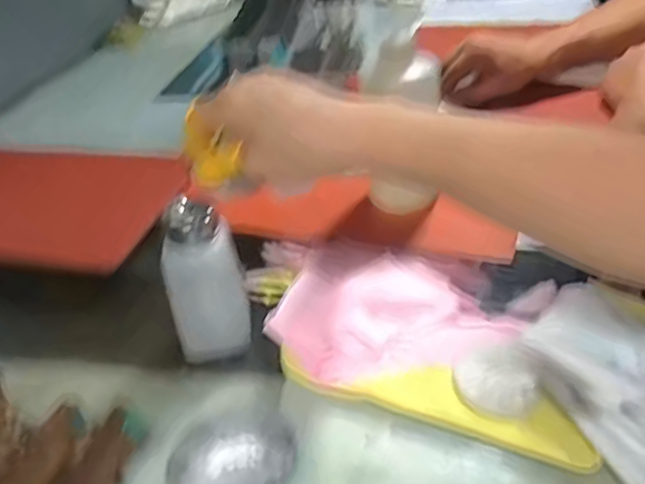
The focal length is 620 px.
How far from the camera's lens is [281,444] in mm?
442

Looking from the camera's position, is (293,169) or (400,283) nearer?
(293,169)

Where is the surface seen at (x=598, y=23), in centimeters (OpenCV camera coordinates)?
(36.2, -28.6, 78.6)

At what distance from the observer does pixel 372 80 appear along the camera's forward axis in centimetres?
54.1

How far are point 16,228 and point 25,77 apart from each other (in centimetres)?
98.4

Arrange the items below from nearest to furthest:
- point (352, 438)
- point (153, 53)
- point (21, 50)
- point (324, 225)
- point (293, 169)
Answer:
point (293, 169) → point (352, 438) → point (324, 225) → point (153, 53) → point (21, 50)

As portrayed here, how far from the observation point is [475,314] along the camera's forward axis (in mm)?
492

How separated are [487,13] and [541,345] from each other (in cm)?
94.1

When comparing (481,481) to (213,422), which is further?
(213,422)

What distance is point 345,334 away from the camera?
0.49 meters

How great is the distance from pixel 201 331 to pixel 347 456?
149 millimetres

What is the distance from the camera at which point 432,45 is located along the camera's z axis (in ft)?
3.50

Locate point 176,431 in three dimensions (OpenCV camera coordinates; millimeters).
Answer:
(-106, 138, 466)

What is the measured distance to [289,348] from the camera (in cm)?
49.8

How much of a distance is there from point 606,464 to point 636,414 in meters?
0.04

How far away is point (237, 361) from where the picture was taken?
511mm

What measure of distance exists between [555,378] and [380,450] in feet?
0.42

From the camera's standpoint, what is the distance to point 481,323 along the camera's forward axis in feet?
1.59

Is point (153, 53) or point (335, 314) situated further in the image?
point (153, 53)

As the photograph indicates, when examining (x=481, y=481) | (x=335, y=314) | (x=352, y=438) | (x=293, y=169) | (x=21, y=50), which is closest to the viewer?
(x=293, y=169)

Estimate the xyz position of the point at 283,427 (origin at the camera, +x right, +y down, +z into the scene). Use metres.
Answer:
(-0.028, 0.134, 0.457)

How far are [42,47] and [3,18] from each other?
0.09m

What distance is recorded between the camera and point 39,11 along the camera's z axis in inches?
53.73
